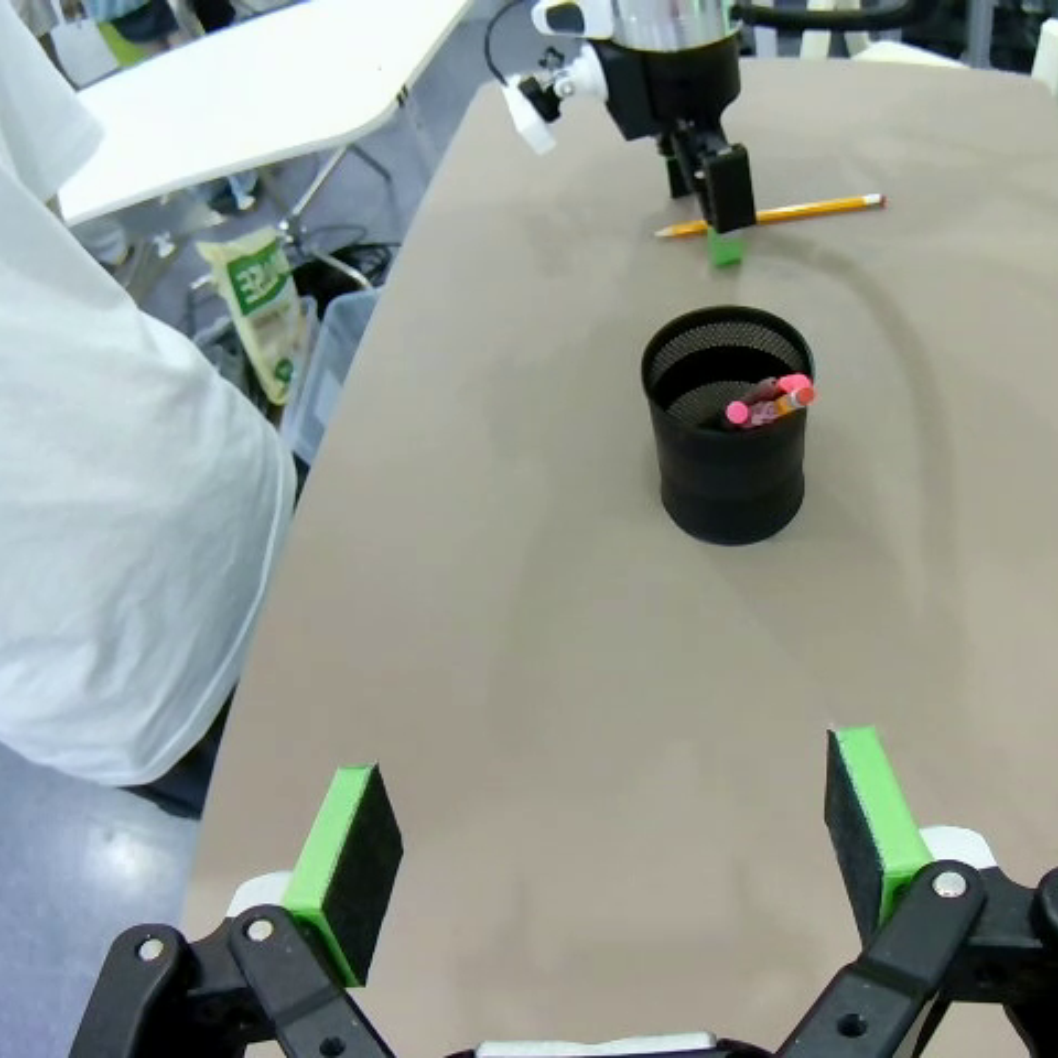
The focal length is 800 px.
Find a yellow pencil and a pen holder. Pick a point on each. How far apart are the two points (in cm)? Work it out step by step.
Yellow pencil: pixel (781, 214), depth ≈ 56.3 cm
Pen holder: pixel (732, 483), depth ≈ 38.7 cm
Offset across the image ≈ 23.4 cm
Depth offset = 56.3 - 38.7 = 17.6 cm
Straight-line distance = sqrt(offset across the image^2 + depth offset^2) = sqrt(23.4^2 + 17.6^2) = 29.3 cm
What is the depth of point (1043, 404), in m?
0.444
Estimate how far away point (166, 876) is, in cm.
137.0
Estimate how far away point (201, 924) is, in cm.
37.0
